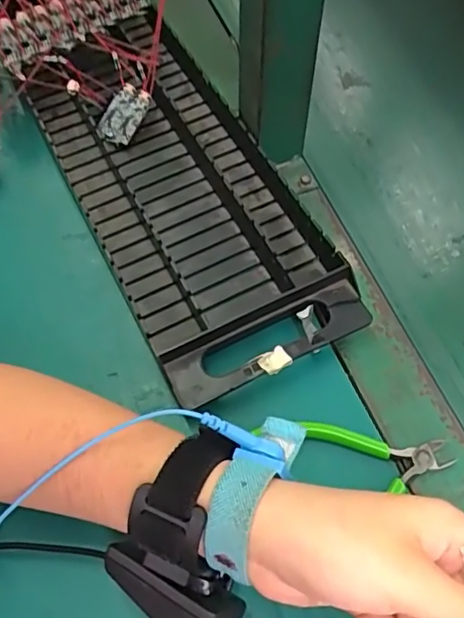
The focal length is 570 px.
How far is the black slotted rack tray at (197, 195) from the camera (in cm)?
42.6
